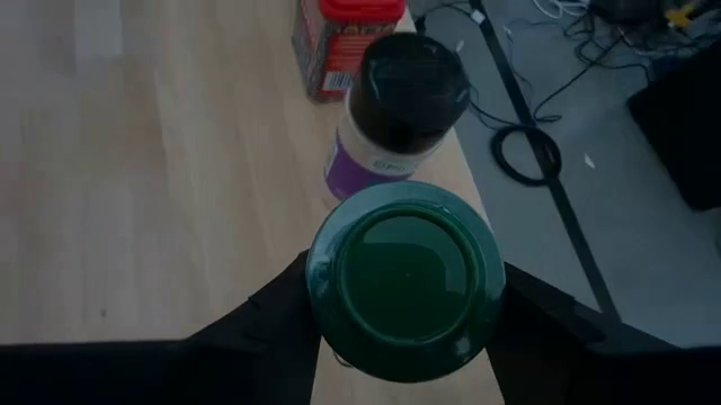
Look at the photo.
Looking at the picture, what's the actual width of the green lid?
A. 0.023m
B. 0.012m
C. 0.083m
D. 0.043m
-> D
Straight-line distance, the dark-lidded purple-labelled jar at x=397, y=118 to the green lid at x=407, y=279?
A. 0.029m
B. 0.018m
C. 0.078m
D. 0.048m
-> C
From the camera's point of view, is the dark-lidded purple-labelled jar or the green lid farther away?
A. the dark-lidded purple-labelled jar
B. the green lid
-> A
